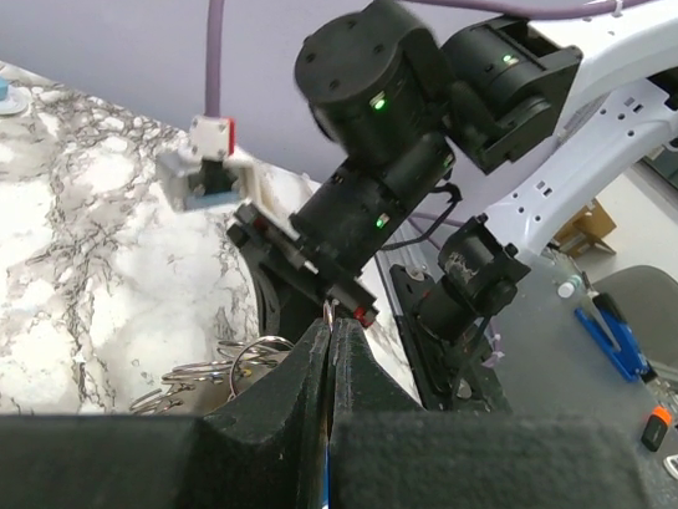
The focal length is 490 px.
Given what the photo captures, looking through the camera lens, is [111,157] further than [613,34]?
Yes

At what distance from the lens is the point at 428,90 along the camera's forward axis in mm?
266

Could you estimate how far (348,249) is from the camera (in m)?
0.301

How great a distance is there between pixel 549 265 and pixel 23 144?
88.3 centimetres

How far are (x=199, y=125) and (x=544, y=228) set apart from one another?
0.362 meters

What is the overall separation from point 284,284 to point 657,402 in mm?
751

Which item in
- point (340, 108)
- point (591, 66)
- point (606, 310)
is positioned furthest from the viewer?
point (606, 310)

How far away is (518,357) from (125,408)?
1.622 ft

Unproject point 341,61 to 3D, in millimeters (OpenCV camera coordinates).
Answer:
(1, -96, 245)

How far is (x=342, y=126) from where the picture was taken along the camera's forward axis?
253 mm

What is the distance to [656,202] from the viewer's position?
239.9 centimetres

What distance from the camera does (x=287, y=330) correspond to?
328 millimetres

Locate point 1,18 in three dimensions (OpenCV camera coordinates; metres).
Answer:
(-0.376, -0.263, 0.563)

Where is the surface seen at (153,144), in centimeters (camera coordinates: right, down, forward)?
(-21.7, -12.8, 58.3)

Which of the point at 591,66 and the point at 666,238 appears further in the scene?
the point at 666,238

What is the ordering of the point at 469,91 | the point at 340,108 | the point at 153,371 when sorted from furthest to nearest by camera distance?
the point at 153,371
the point at 469,91
the point at 340,108

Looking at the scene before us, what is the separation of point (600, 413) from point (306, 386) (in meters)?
0.690

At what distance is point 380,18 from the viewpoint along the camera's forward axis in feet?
0.802

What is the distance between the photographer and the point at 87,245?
0.422 m

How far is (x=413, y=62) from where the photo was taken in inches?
9.75

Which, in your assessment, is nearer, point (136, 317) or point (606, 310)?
point (136, 317)

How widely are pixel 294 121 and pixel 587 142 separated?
0.400 m

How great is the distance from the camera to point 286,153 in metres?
0.735
